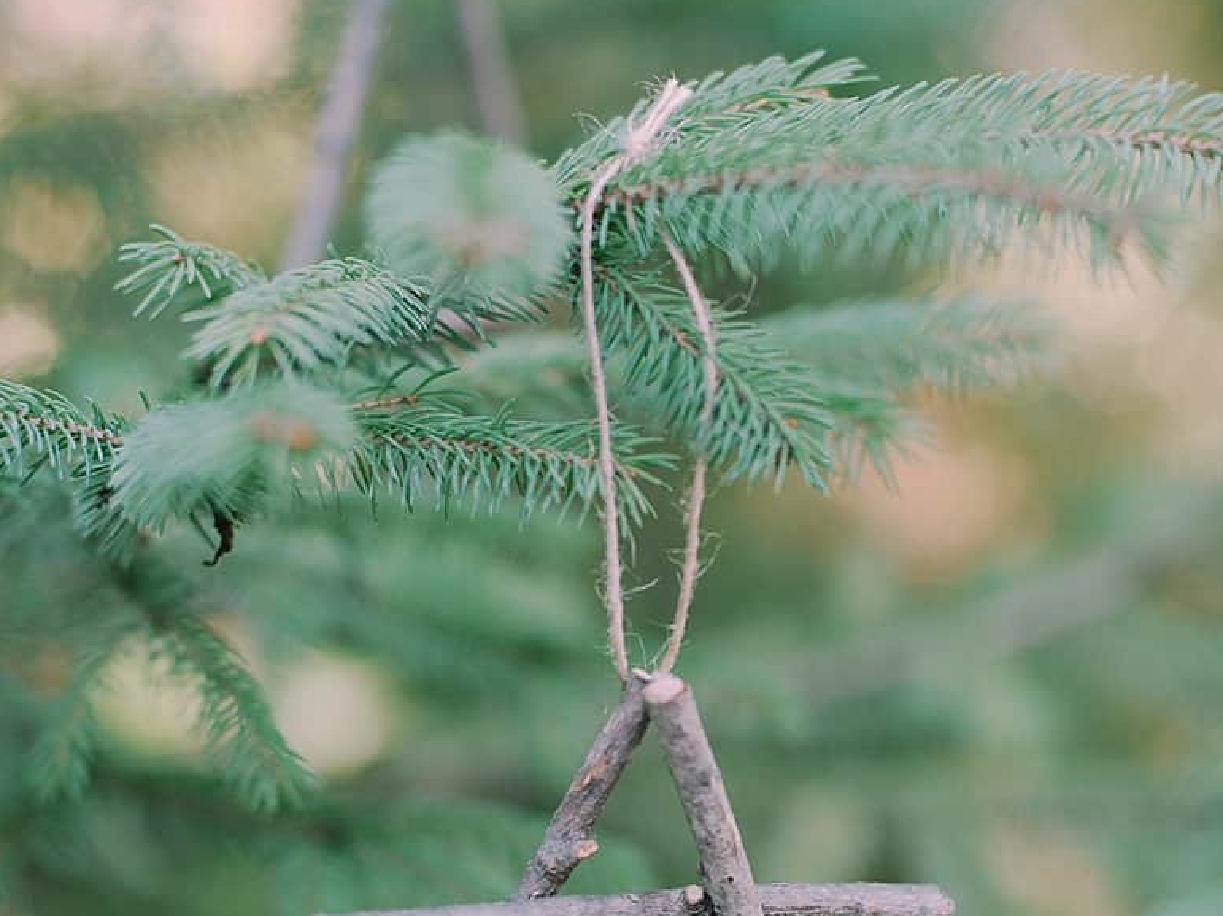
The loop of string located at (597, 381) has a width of 2.0 cm.
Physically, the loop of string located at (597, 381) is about 9.3 cm in length.
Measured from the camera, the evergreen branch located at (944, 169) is 27.6 cm away.
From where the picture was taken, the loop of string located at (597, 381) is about 27.9 cm away.
